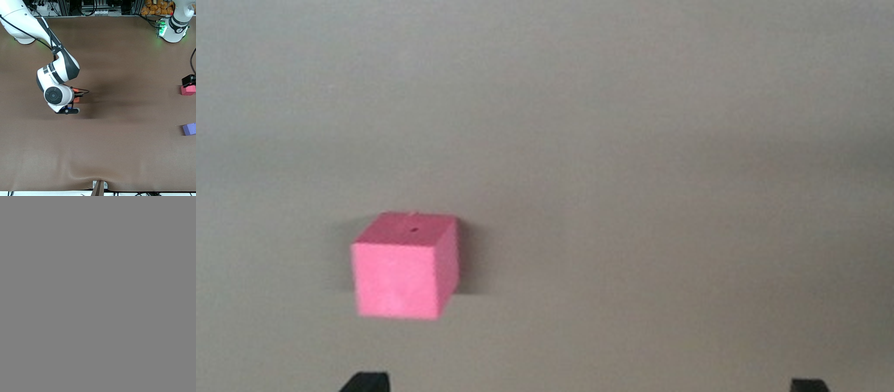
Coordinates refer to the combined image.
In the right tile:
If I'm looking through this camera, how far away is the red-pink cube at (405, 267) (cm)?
Its depth is about 49 cm.
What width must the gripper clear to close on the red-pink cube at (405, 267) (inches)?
It's about 3 in across.
